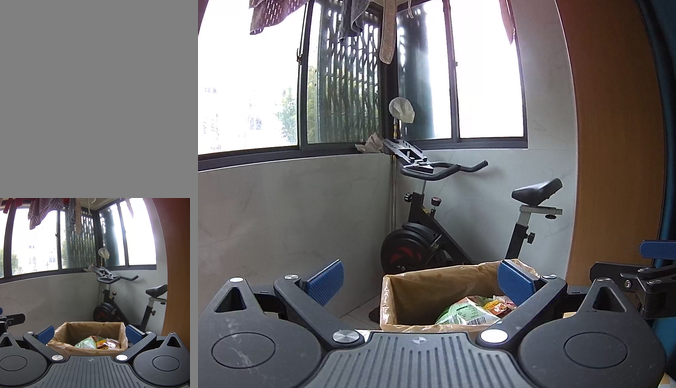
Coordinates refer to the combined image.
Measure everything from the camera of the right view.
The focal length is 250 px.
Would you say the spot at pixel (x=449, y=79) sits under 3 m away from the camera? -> Yes.
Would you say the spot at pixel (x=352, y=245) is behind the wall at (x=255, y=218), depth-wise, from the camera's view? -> Yes.
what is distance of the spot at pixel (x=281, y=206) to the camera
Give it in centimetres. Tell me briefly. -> In camera coordinates, the spot at pixel (x=281, y=206) has a depth of 89.7 cm.
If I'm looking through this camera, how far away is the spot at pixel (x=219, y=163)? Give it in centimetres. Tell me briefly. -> The spot at pixel (x=219, y=163) is at a depth of 75.8 cm.
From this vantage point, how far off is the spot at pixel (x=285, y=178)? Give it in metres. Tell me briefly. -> The spot at pixel (x=285, y=178) appears at a camera distance of 0.909 m.
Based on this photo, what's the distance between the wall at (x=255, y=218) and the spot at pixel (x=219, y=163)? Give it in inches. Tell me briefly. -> Between the wall at (x=255, y=218) and the spot at pixel (x=219, y=163), the distance is 12.3 in.
